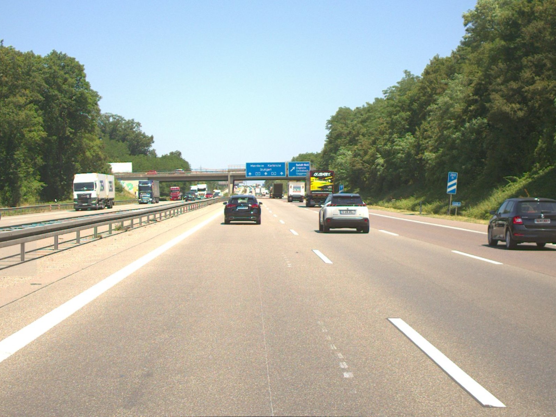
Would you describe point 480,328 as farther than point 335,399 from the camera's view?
Yes

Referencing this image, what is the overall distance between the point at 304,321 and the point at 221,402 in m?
5.60

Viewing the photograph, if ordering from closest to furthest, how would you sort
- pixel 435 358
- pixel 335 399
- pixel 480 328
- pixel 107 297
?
pixel 335 399
pixel 435 358
pixel 480 328
pixel 107 297

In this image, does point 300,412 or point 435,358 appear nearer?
point 300,412

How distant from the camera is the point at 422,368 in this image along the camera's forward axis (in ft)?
34.6

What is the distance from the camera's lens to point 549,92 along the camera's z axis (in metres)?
68.1

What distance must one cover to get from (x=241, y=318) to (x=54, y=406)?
6.08m

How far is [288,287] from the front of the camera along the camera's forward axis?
19101 mm

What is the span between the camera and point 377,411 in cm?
839

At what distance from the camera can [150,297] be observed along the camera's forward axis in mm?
17178

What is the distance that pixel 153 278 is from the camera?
2057 centimetres

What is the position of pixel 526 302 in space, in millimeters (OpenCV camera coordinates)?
(3492, 1312, 16760)

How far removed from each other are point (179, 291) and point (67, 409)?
977 centimetres

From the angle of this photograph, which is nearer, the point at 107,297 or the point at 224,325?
the point at 224,325

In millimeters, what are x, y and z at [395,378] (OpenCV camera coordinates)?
(980, 1408, 9953)

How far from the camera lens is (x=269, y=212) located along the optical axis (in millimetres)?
55322

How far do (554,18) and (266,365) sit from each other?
61.0 m

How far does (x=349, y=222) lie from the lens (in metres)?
44.2

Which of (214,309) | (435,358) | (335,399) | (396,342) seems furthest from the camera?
(214,309)

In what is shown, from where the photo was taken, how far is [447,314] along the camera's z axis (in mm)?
15347

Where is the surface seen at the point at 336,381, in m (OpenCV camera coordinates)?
(0.48, 1.41, 9.80)

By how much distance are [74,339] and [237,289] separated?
6.65 metres

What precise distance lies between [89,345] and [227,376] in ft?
7.85
